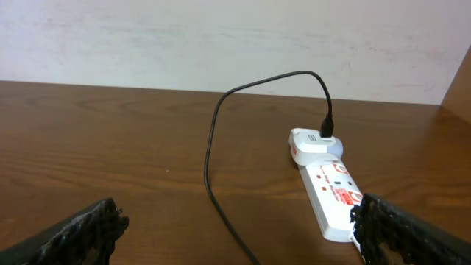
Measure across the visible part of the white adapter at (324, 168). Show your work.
Real size ≈ 16.3 cm
Opposite edges: (309, 129), (352, 240)
Size in pixels = sqrt((352 - 309)^2 + (240 - 129)^2) = 119 px
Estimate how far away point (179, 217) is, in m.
0.281
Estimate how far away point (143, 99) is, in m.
0.547
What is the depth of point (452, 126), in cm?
51.0
